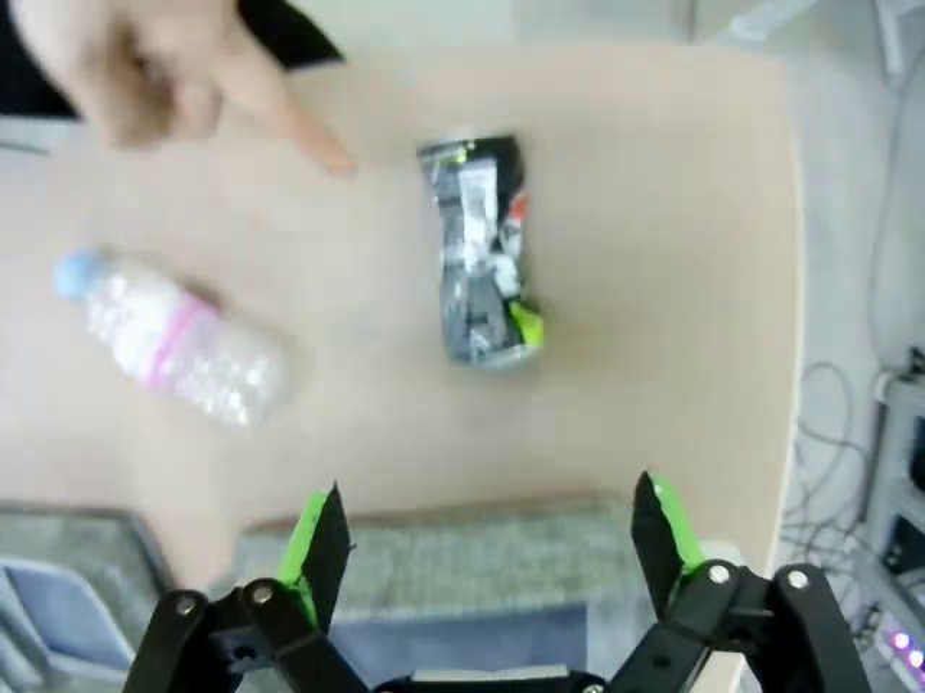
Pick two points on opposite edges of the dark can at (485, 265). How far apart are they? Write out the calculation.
True span ≈ 11.0 cm
Edge pixels: (468, 138), (500, 367)
Apparent span = √((500 - 468)² + (367 - 138)²) = 231 px
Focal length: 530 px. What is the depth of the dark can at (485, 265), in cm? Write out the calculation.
Depth = focal length × true span / apparent span = 530 × 11.0 / 231 = 25.2 cm
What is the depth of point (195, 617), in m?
0.084
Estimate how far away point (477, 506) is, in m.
0.317
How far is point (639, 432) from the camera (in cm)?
30.0
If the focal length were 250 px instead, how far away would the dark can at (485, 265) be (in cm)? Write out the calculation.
Depth = focal length × true span / apparent span = 250 × 11.0 / 231 = 11.9 cm
